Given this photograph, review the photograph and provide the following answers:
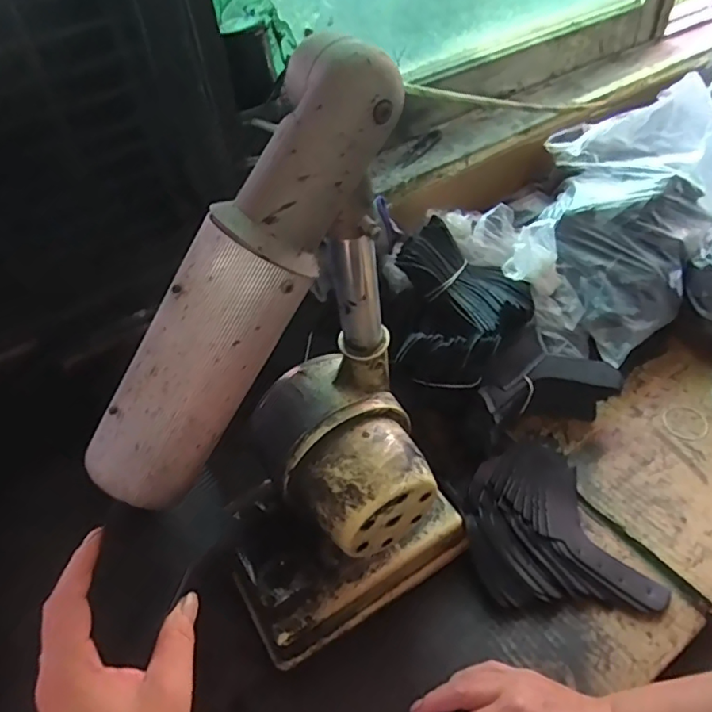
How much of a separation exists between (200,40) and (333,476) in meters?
0.394

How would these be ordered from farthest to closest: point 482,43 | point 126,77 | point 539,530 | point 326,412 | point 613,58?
point 613,58 → point 482,43 → point 539,530 → point 126,77 → point 326,412

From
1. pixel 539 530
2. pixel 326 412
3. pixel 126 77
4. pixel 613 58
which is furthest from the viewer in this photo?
pixel 613 58

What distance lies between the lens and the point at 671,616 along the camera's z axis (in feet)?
1.662

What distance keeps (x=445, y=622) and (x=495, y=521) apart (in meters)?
0.106

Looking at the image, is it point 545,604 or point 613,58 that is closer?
point 545,604

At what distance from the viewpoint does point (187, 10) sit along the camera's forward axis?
47.2 centimetres

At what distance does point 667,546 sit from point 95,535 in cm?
50.8

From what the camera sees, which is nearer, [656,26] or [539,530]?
[539,530]

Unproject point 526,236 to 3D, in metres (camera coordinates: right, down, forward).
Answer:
(0.198, -0.139, 0.650)

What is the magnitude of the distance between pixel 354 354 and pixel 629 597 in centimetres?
34.6

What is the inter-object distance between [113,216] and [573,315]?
1.716 feet

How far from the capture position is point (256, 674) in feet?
1.651

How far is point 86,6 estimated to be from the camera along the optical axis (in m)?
0.436

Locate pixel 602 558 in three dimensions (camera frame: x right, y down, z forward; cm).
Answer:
(23.8, 19.5, 53.9)

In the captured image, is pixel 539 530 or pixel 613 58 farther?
pixel 613 58

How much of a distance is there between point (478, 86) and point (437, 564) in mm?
706

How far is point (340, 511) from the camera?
0.419 metres

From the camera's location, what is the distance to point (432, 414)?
695mm

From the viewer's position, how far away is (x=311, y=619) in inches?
18.93

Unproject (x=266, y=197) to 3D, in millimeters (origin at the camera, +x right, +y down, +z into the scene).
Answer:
(-43, -77, 271)

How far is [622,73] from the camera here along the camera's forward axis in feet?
3.086

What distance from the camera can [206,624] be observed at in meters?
0.521
